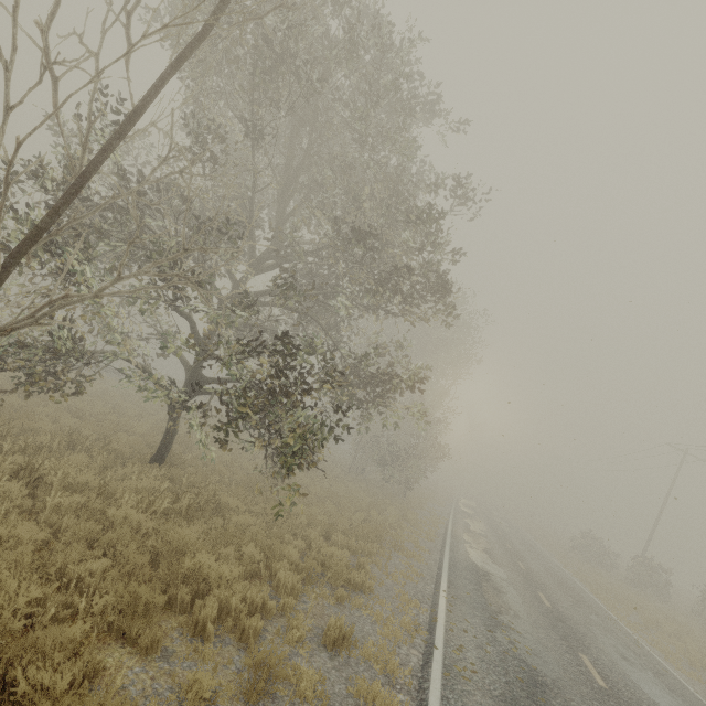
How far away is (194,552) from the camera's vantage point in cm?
705

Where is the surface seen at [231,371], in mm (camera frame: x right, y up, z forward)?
(-2752, -411, 7969)

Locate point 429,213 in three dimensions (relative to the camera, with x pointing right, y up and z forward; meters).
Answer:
(2.12, 3.85, 9.75)

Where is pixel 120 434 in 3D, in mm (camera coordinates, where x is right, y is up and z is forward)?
(-8223, -2871, 12500)

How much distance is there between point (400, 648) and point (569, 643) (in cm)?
621

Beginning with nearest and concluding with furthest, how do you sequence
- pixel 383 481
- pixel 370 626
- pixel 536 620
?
pixel 370 626 → pixel 536 620 → pixel 383 481

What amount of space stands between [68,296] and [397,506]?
1919 cm

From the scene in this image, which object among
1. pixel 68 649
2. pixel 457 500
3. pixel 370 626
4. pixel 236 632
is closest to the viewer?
pixel 68 649

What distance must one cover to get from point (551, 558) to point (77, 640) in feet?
95.3

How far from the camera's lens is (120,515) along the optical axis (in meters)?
6.72

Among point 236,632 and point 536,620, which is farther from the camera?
point 536,620

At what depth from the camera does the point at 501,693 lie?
20.3ft

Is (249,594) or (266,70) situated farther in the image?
(266,70)

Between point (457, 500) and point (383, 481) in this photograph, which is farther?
point (457, 500)

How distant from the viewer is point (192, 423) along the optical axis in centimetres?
778

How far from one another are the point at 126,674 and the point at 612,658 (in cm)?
1246

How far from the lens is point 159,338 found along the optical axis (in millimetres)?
13836

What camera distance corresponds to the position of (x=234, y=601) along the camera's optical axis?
5.60 meters

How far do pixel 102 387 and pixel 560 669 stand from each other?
24.3m

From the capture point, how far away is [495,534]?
25031 millimetres

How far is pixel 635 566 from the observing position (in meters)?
26.0
